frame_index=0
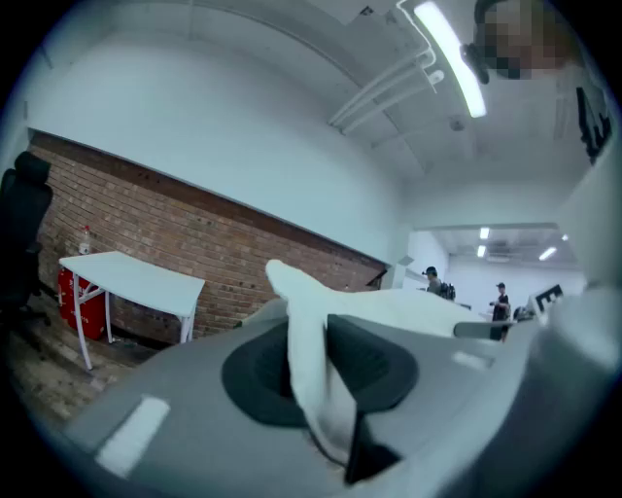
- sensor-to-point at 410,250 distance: 2.2m
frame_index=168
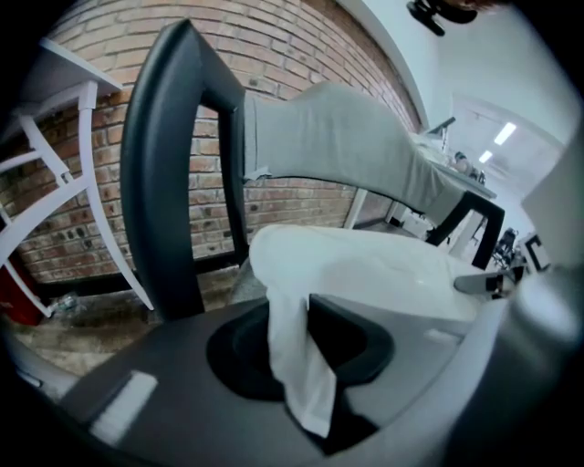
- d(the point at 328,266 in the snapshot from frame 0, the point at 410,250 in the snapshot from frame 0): 1.5m
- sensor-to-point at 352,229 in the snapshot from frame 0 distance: 1.7m
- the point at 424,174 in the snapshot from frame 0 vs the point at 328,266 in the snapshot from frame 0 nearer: The point at 328,266 in the snapshot from frame 0
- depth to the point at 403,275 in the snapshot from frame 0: 2.4m
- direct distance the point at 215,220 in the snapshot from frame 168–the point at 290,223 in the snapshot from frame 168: 0.4m
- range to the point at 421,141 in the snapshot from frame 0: 1.6m
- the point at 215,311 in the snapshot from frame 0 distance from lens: 1.0m
